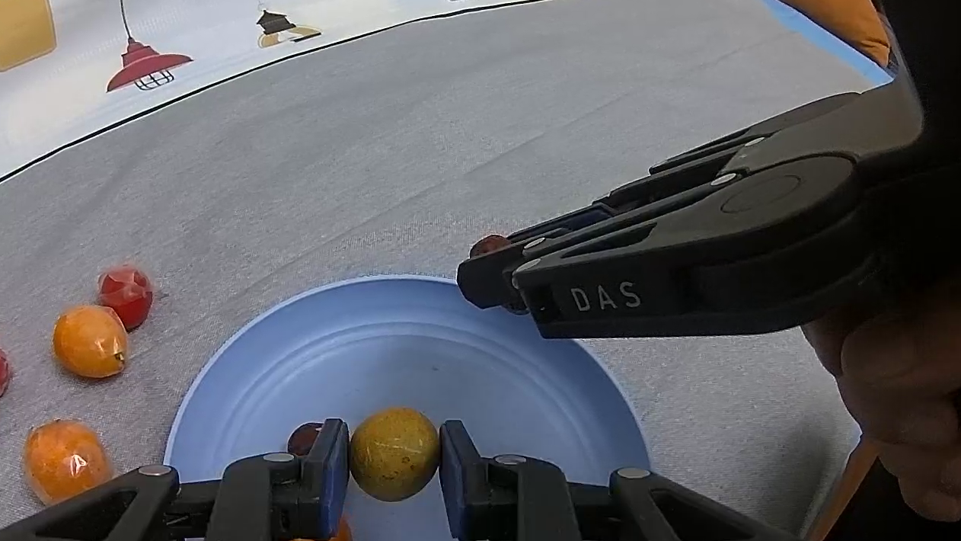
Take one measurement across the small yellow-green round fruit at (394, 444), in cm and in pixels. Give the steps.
True size ~ 2.4 cm
Endpoints: (394, 408), (394, 500)
Size in the image = 500 - 408 = 92 px
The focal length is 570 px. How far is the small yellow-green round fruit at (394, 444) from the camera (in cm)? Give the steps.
Depth = focal length * true size / size in the image = 570 * 2.4 / 92 = 14.9 cm
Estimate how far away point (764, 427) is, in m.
0.270
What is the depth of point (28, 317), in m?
0.270
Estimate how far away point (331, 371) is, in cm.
26.6
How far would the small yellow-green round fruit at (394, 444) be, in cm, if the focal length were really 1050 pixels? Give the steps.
Depth = focal length * true size / size in the image = 1050 * 2.4 / 92 = 27.4 cm
